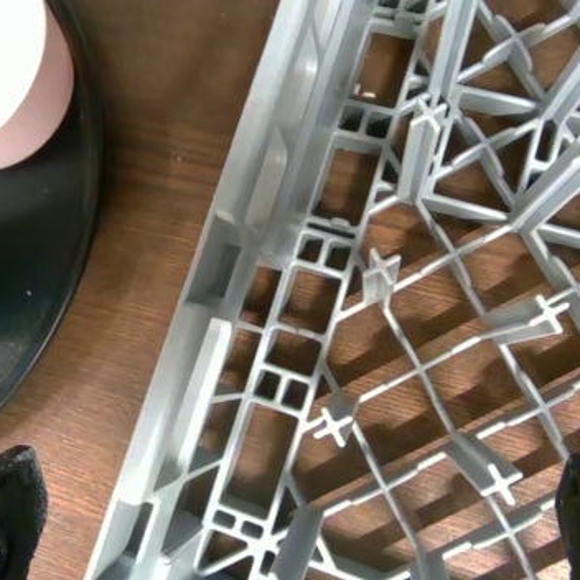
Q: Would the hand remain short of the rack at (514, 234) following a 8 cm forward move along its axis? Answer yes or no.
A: Yes
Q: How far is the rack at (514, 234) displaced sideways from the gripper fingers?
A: 10.2 cm to the right
